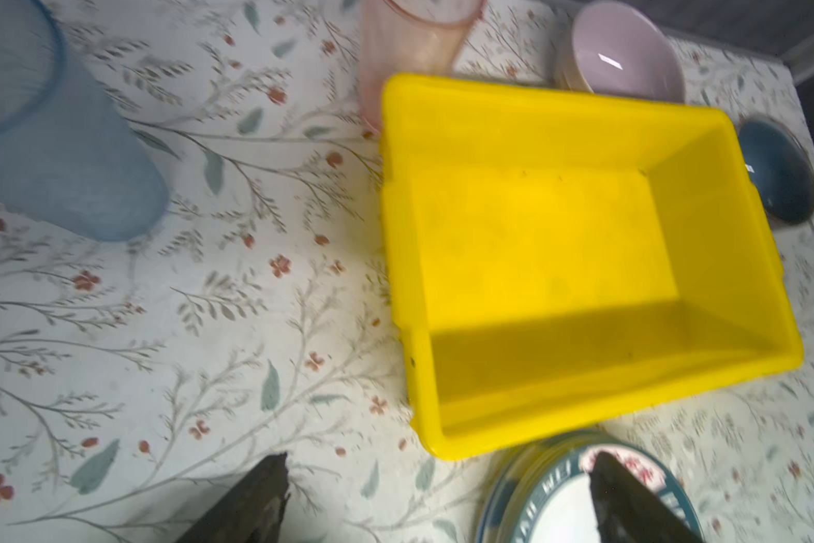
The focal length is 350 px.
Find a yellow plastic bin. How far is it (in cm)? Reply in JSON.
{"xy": [588, 292], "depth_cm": 37.6}
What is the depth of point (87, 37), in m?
0.282
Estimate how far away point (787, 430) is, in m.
0.426
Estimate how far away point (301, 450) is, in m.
0.267
